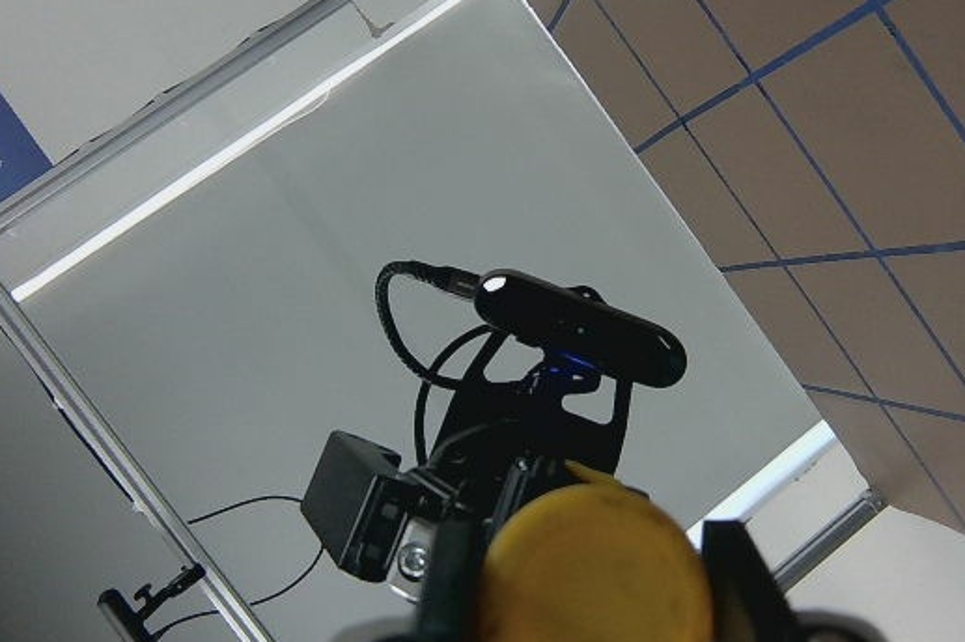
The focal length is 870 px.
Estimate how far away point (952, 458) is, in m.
1.125
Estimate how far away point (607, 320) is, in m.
0.344
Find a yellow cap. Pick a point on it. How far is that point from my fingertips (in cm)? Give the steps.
Where the fingertips would meet: at (588, 573), depth ≈ 16.0 cm
Yellow cap: at (592, 588), depth ≈ 14.7 cm
Ahead = object depth − fingertip depth = 14.7 − 16.0 = -1.3 cm
Right of the fingertips ≈ 0.0 cm
Down from the fingertips ≈ -0.2 cm
Straight-line distance = √(ahead² + right² + down²) = √((-1.3)² + 0.0² + (-0.2)²) = 1.3 cm
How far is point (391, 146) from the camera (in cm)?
213.6
